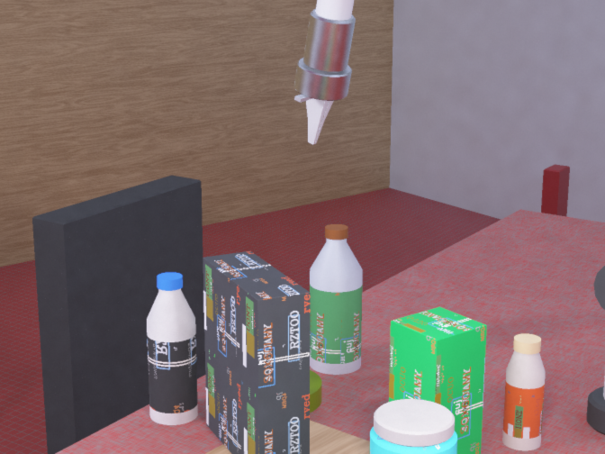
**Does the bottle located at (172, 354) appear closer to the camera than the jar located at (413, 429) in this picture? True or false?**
False.

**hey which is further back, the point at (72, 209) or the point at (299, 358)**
The point at (72, 209).

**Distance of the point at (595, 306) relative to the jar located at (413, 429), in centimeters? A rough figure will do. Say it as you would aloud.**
Eighty-four centimetres.

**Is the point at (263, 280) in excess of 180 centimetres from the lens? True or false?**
False.

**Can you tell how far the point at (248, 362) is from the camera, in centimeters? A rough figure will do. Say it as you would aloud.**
One hundred twenty-three centimetres.

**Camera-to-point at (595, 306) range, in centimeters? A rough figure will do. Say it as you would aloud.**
One hundred eighty centimetres.

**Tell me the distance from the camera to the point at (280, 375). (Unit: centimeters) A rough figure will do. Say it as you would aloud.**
One hundred twenty-two centimetres.

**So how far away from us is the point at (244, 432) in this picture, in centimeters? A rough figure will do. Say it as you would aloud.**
One hundred twenty-seven centimetres.

